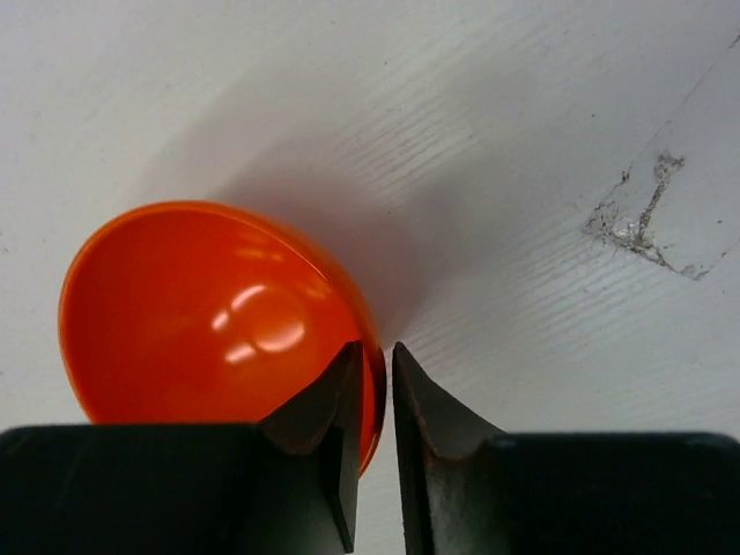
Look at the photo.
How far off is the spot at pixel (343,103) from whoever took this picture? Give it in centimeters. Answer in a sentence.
I'd estimate 15.6 cm.
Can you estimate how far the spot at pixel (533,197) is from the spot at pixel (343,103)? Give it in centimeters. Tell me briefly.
Close to 7.2 cm.
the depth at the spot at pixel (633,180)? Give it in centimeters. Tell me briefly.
Approximately 14.5 cm.
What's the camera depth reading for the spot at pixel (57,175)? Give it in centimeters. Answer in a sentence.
I'd say 19.1 cm.
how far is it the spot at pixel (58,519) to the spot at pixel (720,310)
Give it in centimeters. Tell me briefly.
Roughly 18.4 cm in a straight line.
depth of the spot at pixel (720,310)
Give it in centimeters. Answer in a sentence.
I'd estimate 15.3 cm.
